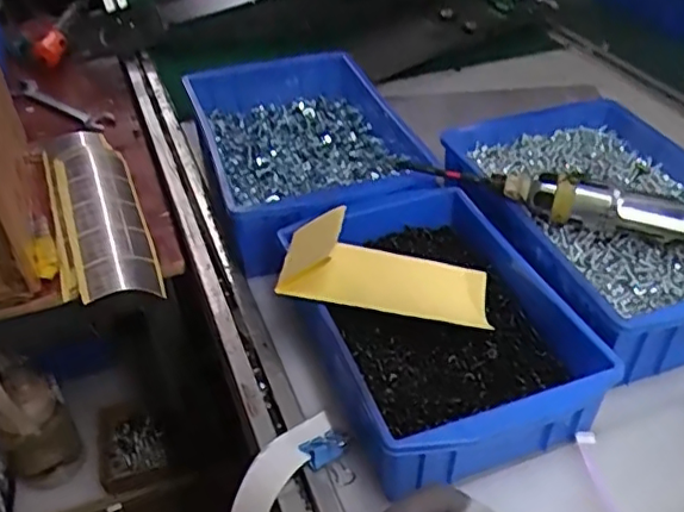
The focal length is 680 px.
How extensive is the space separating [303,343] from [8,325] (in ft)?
1.09

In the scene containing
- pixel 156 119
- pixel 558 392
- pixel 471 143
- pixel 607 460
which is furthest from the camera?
pixel 156 119

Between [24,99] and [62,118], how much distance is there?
88mm

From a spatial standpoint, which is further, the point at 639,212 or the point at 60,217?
the point at 60,217

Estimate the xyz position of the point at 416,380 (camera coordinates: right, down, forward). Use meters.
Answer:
(0.054, 0.091, 0.494)

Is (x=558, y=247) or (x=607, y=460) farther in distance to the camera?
(x=558, y=247)

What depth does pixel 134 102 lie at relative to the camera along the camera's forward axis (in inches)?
35.14

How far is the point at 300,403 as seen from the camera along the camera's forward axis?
0.52 metres

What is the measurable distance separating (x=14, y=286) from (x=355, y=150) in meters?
0.36

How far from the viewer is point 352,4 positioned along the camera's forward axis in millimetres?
978

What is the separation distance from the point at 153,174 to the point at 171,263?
17.0 centimetres

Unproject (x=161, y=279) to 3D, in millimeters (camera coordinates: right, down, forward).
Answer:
(-183, 24, 684)

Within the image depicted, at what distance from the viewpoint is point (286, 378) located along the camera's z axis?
546mm

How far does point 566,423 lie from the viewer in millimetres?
479

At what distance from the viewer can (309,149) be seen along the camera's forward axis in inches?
29.27

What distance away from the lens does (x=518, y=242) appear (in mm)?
565

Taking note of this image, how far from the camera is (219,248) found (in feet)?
2.16

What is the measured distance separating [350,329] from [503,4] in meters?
0.69

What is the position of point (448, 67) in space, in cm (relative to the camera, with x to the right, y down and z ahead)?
(14.9, -26.3, 94.3)

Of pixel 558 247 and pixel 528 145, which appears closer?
pixel 558 247

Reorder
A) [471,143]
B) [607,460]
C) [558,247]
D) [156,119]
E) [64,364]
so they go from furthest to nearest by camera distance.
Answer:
1. [64,364]
2. [156,119]
3. [471,143]
4. [558,247]
5. [607,460]

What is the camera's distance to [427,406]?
469mm

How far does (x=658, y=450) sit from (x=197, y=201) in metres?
0.49
